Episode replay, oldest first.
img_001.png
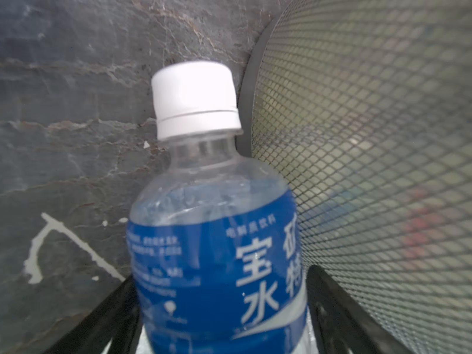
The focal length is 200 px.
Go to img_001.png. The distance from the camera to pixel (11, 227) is 7 cm.
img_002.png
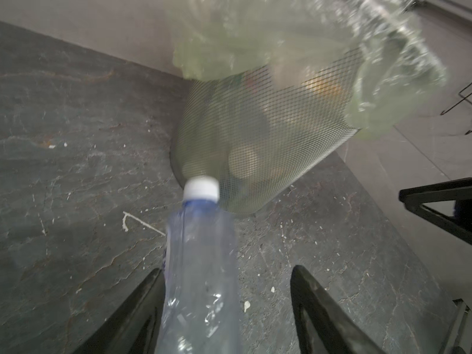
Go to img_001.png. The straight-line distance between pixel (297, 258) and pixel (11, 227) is 10 cm.
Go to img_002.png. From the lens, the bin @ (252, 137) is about 23 cm away.
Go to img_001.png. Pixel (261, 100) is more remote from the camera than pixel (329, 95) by 3 cm.
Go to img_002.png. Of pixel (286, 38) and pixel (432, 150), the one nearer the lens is pixel (286, 38).
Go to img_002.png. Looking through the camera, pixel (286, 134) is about 22 cm away.
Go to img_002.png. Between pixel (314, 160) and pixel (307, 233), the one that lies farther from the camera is pixel (307, 233).
